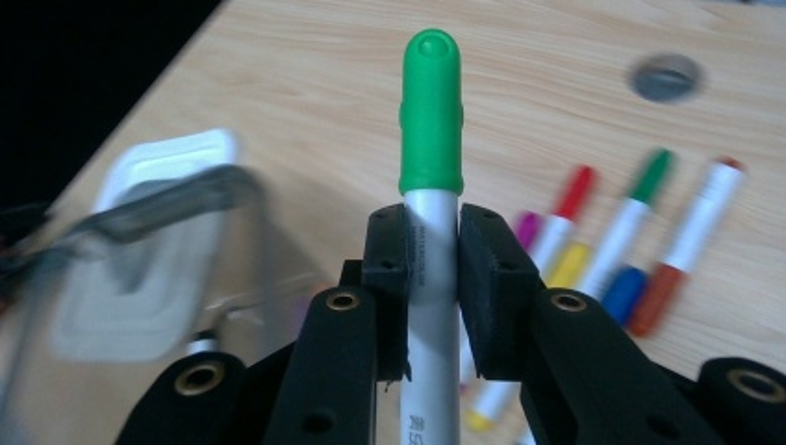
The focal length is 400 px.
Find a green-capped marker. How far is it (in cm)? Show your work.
Pixel: (432, 114)
Endpoints: (401, 112), (462, 112)
Size in the image = 462 - 401 = 61 px
Real size ≈ 1.6 cm
Depth = focal length × real size / size in the image = 400 × 1.6 / 61 = 10.5 cm
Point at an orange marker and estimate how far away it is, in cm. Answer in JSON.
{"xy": [723, 178], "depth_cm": 25.5}
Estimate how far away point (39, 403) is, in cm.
36.7
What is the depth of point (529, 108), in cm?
33.9
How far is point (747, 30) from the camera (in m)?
0.308
